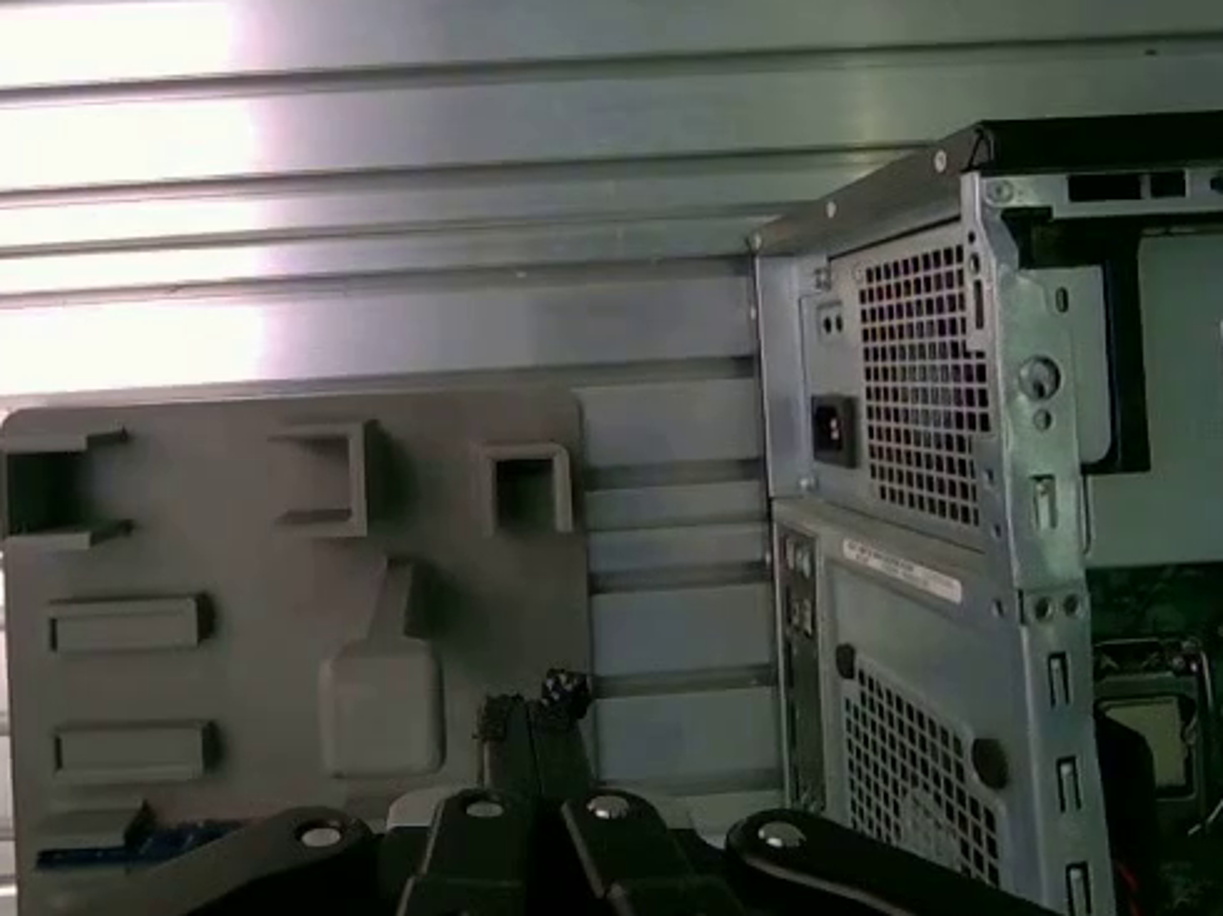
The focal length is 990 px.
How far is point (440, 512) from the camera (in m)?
0.372
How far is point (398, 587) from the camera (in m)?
0.314
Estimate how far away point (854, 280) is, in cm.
32.0
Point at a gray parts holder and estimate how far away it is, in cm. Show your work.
Position in the image: (270, 600)
Edge pixels: (9, 667), (588, 640)
Size in pixels = sqrt((588 - 9)**2 + (667 - 640)**2) = 580 px
Physical size ~ 21.6 cm
Distance from the camera = focal length * physical size / size in pixels = 990 * 21.6 / 580 = 36.9 cm
